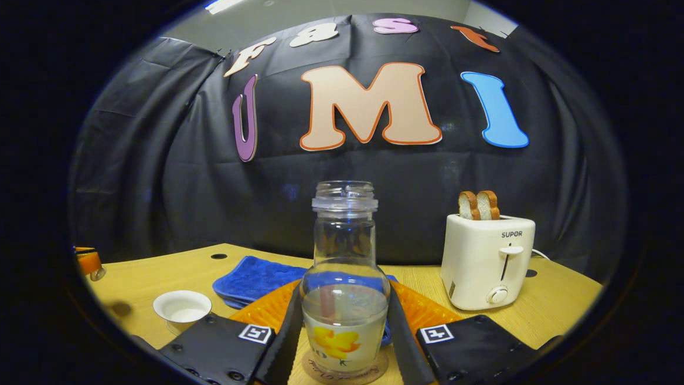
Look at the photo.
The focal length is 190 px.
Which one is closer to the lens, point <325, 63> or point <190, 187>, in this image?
Point <325, 63>
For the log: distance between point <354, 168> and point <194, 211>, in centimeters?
Roughly 72.3 centimetres
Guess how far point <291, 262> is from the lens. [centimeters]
Roughly 49.4 centimetres
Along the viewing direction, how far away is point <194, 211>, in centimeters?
Roughly 62.5 centimetres
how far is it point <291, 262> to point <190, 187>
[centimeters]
Roughly 59.5 centimetres
